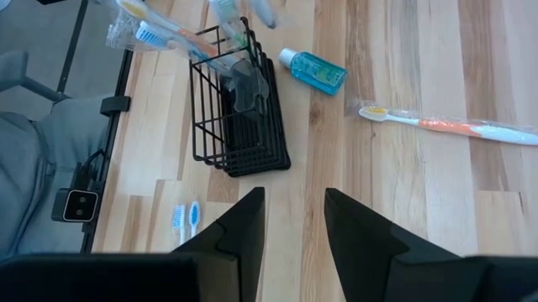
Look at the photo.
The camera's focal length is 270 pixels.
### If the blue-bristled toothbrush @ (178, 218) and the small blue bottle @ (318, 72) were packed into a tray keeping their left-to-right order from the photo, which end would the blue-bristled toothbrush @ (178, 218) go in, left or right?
Left.

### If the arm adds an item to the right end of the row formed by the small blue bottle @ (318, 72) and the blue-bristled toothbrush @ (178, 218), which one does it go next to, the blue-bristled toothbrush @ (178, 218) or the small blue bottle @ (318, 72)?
The small blue bottle.

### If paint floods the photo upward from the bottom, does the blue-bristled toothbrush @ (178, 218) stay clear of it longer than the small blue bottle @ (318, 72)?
No.

